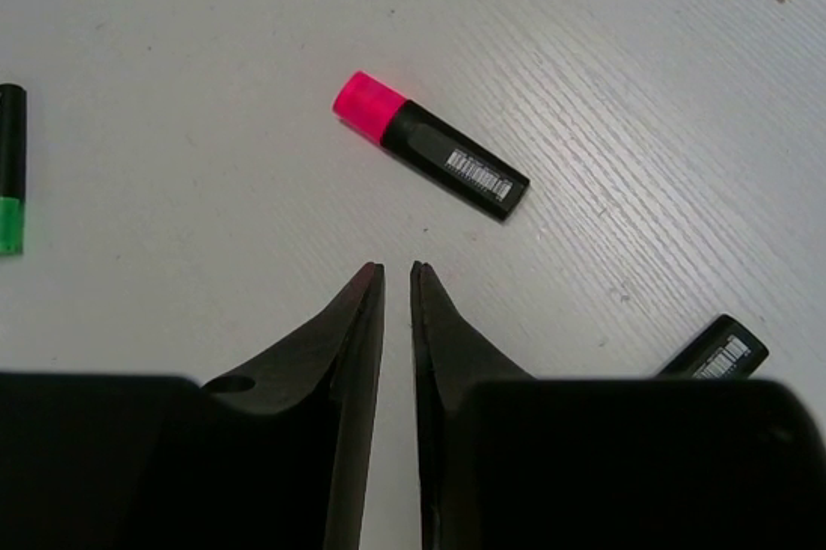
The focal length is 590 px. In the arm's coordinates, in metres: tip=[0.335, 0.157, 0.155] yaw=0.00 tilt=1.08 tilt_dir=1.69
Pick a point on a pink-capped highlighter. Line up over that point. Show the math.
Pink-capped highlighter: pixel (430, 145)
Going straight down, the gripper lands at: (474, 297)
Error right in the picture ~ -0.019 m
Error up in the picture ~ 0.072 m
Picture right, in the arm's axes = (cos(yaw), sin(yaw)) = (cos(0.00), sin(0.00)) = (1.000, 0.000)
Picture up, in the arm's axes = (-sin(yaw), cos(yaw)) = (0.000, 1.000)
Move = error right * picture right + error up * picture up = -0.019 * (1.000, 0.000) + 0.072 * (0.000, 1.000) = (-0.019, 0.072) m
New position = tip + move = (0.335, 0.157) + (-0.019, 0.072) = (0.316, 0.229) m
Distance to move = sqrt((-0.019)**2 + 0.072**2) = 0.074 m
Lined up to begin with (within 0.02 m)? 0.074 >= 0.02, so no
